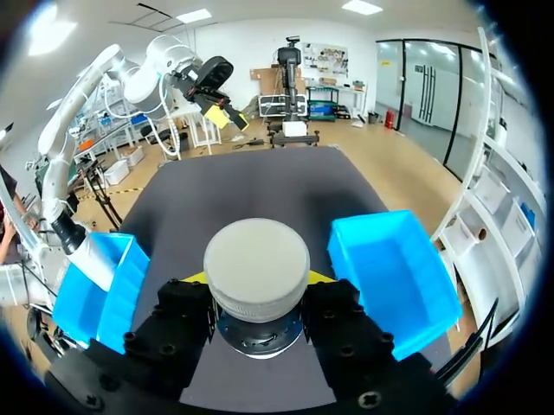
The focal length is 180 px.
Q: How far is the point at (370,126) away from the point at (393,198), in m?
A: 2.57
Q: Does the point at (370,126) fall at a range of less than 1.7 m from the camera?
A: No.
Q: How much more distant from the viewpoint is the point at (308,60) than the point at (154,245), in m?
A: 2.97
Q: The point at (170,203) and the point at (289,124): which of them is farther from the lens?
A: point at (289,124)
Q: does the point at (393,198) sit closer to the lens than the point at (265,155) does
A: No.
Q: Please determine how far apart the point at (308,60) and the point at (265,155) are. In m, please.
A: 4.30
